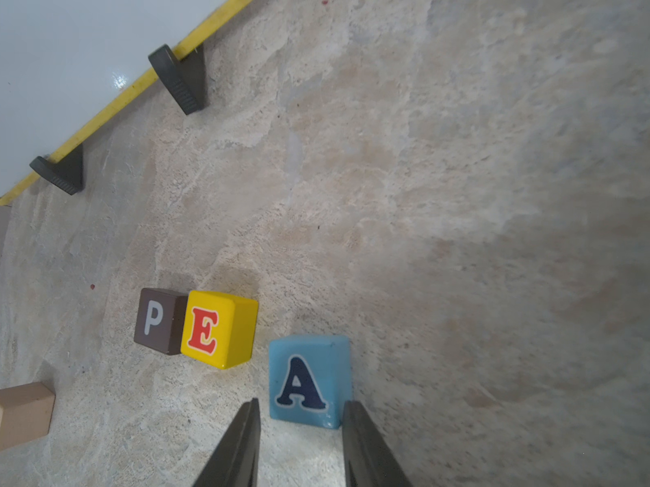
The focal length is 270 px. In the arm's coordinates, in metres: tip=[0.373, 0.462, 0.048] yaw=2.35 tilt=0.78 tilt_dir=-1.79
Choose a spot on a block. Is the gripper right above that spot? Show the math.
Block: at (308, 379)
Where the gripper would land: (303, 413)
Offset right in the picture ≈ 0.001 m
Offset up in the picture ≈ 0.011 m
Picture right, in the arm's axes = (cos(yaw), sin(yaw)) = (cos(2.35), sin(2.35)) = (-0.703, 0.711)
Picture up, in the arm's axes = (-sin(yaw), cos(yaw)) = (-0.711, -0.703)
Move = offset right * picture right + offset up * picture up = 0.001 * (-0.703, 0.711) + 0.011 * (-0.711, -0.703) = (-0.009, -0.007) m
Goal = tip + move = (0.373, 0.462) + (-0.009, -0.007) = (0.364, 0.455) m
Length of the move = sqrt((-0.009)^2 + (-0.007)^2) = 0.011 m
Lined up (within 0.02 m)? 0.011 < 0.02, so yes
